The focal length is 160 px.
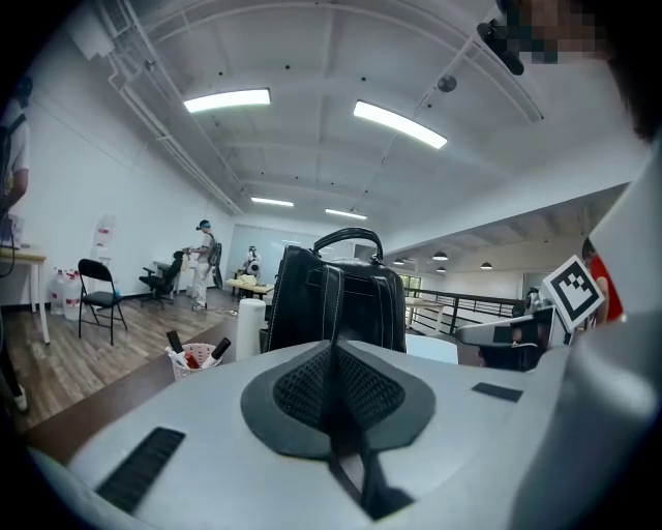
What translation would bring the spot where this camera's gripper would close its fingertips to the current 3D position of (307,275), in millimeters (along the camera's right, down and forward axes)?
(-45, -35, 126)

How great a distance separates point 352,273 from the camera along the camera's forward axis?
25.6 cm

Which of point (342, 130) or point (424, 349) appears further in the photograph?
point (342, 130)

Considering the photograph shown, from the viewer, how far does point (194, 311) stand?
243.4 centimetres

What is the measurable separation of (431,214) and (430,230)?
0.416m

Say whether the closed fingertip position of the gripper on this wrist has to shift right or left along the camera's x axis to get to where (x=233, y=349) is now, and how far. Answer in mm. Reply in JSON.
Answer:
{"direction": "left", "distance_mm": 335}

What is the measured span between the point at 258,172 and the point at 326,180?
219.0 cm

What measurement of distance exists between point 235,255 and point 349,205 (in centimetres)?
450.6

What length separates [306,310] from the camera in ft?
0.737

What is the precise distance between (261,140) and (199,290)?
365.0cm

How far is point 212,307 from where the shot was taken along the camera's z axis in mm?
2873

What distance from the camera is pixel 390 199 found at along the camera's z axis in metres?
4.899

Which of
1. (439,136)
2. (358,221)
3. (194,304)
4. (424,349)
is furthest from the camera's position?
(358,221)

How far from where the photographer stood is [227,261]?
16.395ft

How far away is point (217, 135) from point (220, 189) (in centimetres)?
141.2

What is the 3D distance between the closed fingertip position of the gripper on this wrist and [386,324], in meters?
0.164

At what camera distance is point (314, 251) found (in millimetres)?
266

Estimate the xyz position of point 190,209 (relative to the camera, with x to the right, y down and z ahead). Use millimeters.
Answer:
(-3623, -1394, 3088)

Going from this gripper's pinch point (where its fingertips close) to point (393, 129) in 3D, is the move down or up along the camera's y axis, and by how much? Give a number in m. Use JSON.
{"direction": "up", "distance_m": 2.625}

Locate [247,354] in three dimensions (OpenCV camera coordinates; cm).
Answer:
(-22.0, 23.7, 34.5)

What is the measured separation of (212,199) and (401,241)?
615.9 centimetres

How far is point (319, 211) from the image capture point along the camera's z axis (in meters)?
5.820

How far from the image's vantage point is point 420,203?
158.71 inches

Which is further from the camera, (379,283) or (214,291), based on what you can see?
(214,291)

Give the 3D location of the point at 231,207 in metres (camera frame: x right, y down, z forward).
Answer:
(-3.346, -1.871, 4.507)

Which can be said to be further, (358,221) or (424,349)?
(358,221)

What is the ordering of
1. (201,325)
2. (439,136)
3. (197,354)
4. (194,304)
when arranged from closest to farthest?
(197,354), (439,136), (201,325), (194,304)
